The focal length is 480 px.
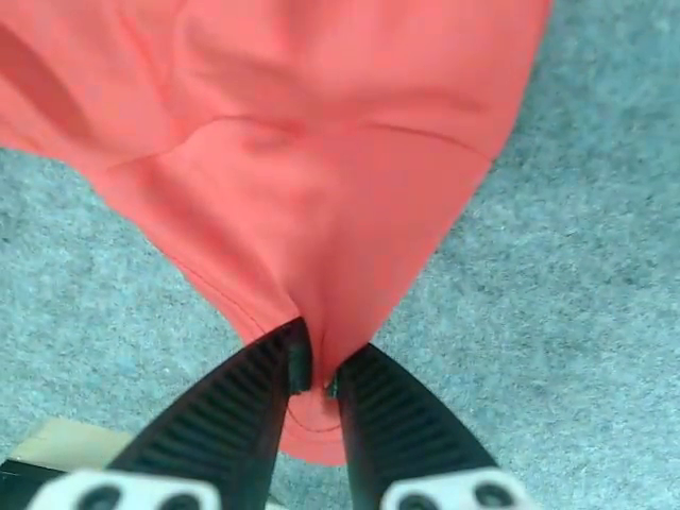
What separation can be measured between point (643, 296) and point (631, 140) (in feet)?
0.218

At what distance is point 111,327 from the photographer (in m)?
0.206

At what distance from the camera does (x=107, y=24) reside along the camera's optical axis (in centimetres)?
14.7

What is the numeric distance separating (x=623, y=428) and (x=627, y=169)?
130mm

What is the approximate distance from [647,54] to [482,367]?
0.131 m

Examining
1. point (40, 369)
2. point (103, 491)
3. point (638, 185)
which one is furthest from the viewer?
point (40, 369)

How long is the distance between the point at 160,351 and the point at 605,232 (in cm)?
18.7

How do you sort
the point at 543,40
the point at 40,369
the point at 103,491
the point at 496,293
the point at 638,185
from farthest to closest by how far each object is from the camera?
the point at 40,369 > the point at 496,293 > the point at 638,185 > the point at 543,40 > the point at 103,491

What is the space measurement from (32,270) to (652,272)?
0.243 meters

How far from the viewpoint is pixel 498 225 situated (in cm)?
17.6

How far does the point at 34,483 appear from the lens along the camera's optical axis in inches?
9.75

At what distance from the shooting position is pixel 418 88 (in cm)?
14.3

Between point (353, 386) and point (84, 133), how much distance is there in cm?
12.5

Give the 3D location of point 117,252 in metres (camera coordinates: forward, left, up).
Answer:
(0.188, 0.091, 0.001)

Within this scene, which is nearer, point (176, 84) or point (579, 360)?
point (176, 84)

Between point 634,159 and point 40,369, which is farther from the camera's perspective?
point 40,369

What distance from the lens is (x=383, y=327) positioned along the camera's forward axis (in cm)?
20.0

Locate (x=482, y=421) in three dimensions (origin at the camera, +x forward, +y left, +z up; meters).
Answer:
(0.225, -0.062, -0.078)

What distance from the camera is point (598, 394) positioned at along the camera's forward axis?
0.215m

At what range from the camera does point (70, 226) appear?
183 mm

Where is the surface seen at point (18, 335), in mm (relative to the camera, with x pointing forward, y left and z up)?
(209, 145, -35)

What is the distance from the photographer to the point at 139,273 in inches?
7.56

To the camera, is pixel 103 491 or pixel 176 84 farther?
pixel 176 84
